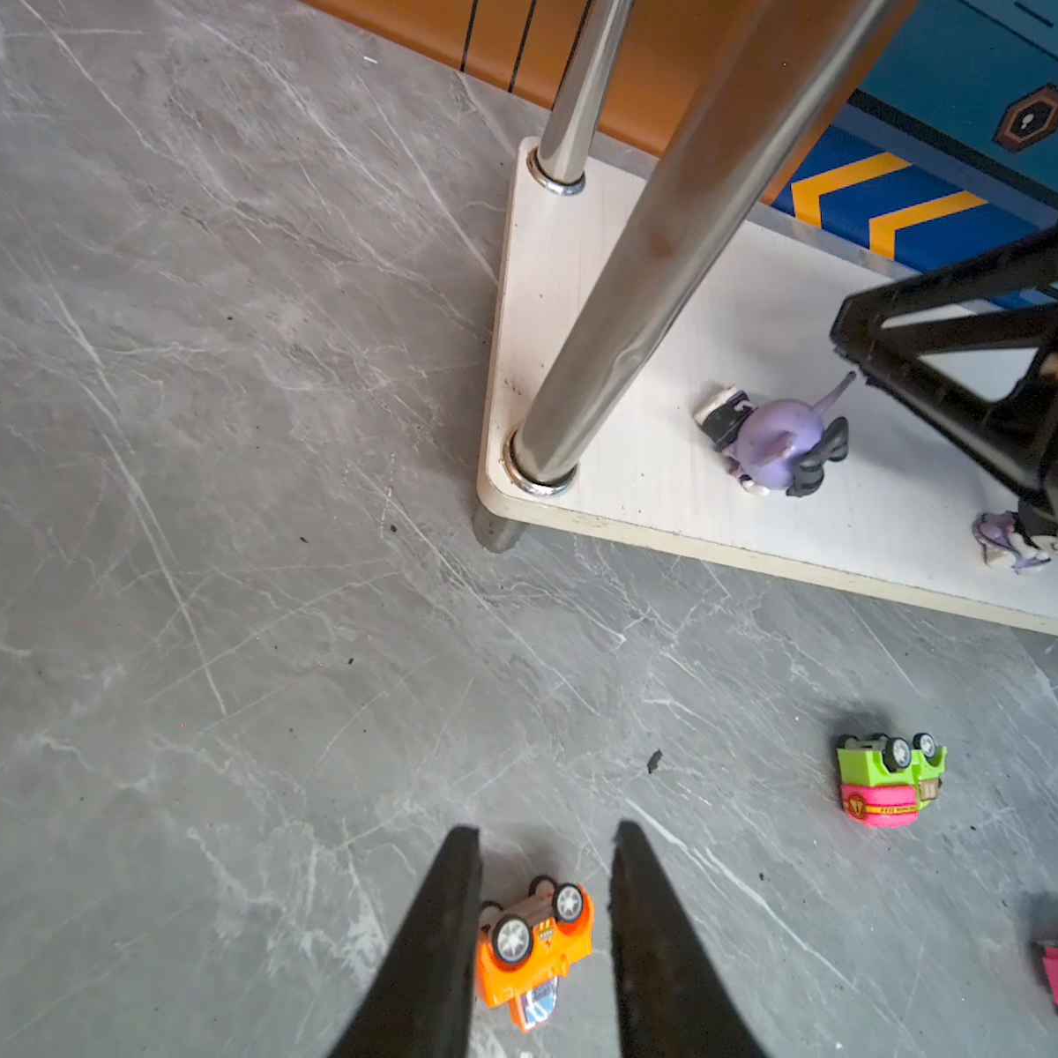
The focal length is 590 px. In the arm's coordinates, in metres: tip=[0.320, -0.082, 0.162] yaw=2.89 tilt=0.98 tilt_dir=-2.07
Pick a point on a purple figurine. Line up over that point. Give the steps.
Purple figurine: pixel (775, 438)
Going straight down, the gripper lands at: (399, 851)
Gap right in the image ~ 0.119 m
Gap up in the image ~ 0.136 m
Image right, in the arm's axes = (cos(yaw), sin(yaw)) = (cos(2.89), sin(2.89)) = (-0.969, 0.249)
Image up, in the arm's axes = (-sin(yaw), cos(yaw)) = (-0.249, -0.969)
Move = gap right * image right + gap up * image up = 0.119 * (-0.969, 0.249) + 0.136 * (-0.249, -0.969) = (-0.149, -0.102) m
New position = tip + move = (0.320, -0.082) + (-0.149, -0.102) = (0.171, -0.184) m
Length of the move = sqrt((-0.149)**2 + (-0.102)**2) = 0.181 m
Lined up before the move (within 0.02 m)? 0.181 >= 0.02, so no
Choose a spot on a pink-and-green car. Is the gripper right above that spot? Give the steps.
Pink-and-green car: pixel (893, 769)
Going straight down, the gripper lands at: (399, 851)
Gap right in the image ~ 0.216 m
Gap up in the image ~ 0.030 m
Image right, in the arm's axes = (cos(yaw), sin(yaw)) = (cos(2.89), sin(2.89)) = (-0.969, 0.249)
Image up, in the arm's axes = (-sin(yaw), cos(yaw)) = (-0.249, -0.969)
Move = gap right * image right + gap up * image up = 0.216 * (-0.969, 0.249) + 0.030 * (-0.249, -0.969) = (-0.217, 0.025) m
New position = tip + move = (0.320, -0.082) + (-0.217, 0.025) = (0.103, -0.057) m
Length of the move = sqrt((-0.217)**2 + 0.025**2) = 0.218 m
Lined up (within 0.02 m)? 0.218 >= 0.02, so no
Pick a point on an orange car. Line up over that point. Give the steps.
Orange car: pixel (534, 938)
Going straight down, the gripper lands at: (399, 851)
Gap right in the image ~ 0.043 m
Gap up in the image ~ -0.024 m
Image right, in the arm's axes = (cos(yaw), sin(yaw)) = (cos(2.89), sin(2.89)) = (-0.969, 0.249)
Image up, in the arm's axes = (-sin(yaw), cos(yaw)) = (-0.249, -0.969)
Move = gap right * image right + gap up * image up = 0.043 * (-0.969, 0.249) + (-0.024) * (-0.249, -0.969) = (-0.036, 0.034) m
New position = tip + move = (0.320, -0.082) + (-0.036, 0.034) = (0.284, -0.048) m
Length of the move = sqrt((-0.036)**2 + 0.034**2) = 0.050 m
Lined up before the move (within 0.02 m)? 0.050 >= 0.02, so no
